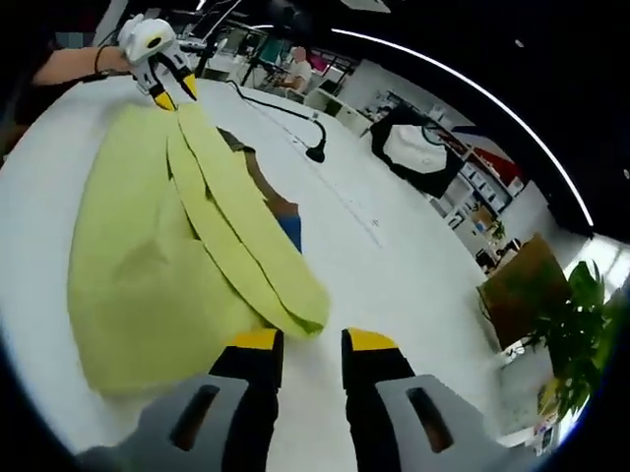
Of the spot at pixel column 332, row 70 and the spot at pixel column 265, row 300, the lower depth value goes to the spot at pixel column 265, row 300.
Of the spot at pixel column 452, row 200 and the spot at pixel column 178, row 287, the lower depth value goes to the spot at pixel column 178, row 287.
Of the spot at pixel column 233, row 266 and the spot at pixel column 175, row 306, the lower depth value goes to the spot at pixel column 175, row 306.
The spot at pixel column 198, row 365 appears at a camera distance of 8.5 cm.
